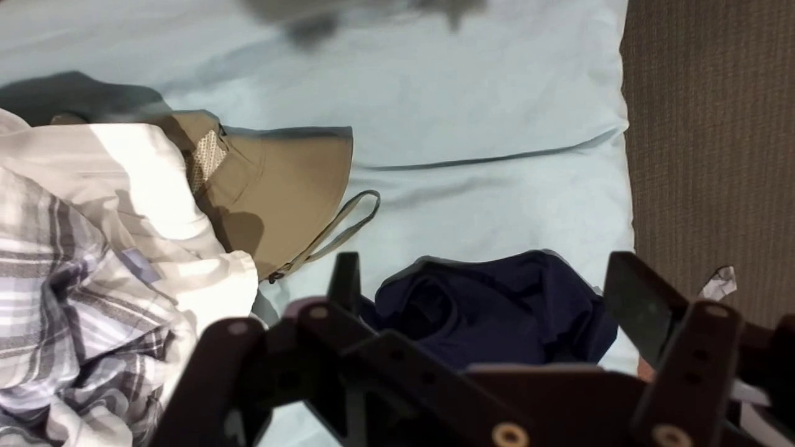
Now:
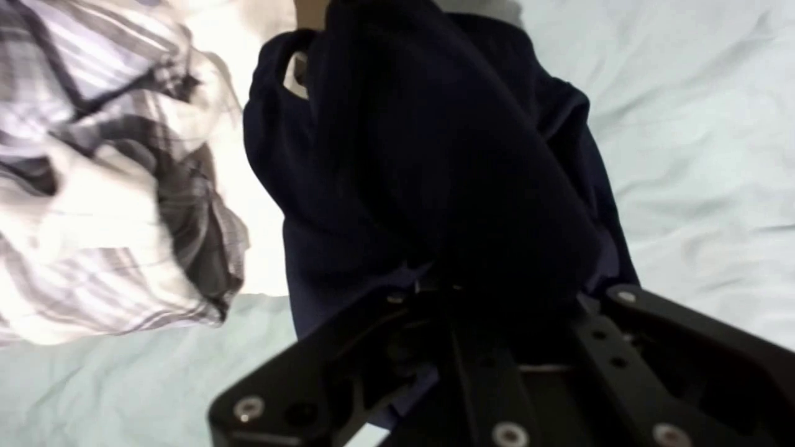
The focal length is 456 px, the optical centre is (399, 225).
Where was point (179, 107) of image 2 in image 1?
[158, 365]
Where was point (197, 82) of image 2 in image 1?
[173, 336]
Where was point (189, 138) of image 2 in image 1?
[156, 383]
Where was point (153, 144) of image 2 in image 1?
[128, 391]
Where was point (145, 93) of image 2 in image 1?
[136, 356]
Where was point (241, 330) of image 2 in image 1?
out of view
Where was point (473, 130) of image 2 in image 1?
out of view
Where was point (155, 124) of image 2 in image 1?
[135, 375]
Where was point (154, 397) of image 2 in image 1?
out of view
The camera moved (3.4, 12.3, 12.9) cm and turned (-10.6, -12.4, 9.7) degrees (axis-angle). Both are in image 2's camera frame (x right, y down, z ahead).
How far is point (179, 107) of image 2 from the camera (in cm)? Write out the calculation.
In image 1: (158, 365)
Lens distortion: small
Without the rotation = (158, 365) rotated by (10.6, 12.4, -9.7) degrees = (296, 296)
Disparity in y = 296 - 107 = 189 px
Pixels from centre = 296 - 225 = 71 px
Depth = (focal length · move down - pixels from centre · move ahead) / disparity = (456 · 12.3 - 71 · 12.9) / 189 = (5608.8 - 915.9) / 189 = 4692.9 / 189 = 24.8 cm
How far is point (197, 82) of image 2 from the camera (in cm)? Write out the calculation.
In image 1: (173, 336)
Lens distortion: small
Without the rotation = (173, 336) rotated by (10.6, 12.4, -9.7) degrees = (303, 270)
Disparity in y = 270 - 82 = 188 px
Pixels from centre = 270 - 225 = 45 px
Depth = (focal length · move down - pixels from centre · move ahead) / disparity = (456 · 12.3 - 45 · 12.9) / 188 = (5608.8 - 580.5) / 188 = 5028.3 / 188 = 26.7 cm
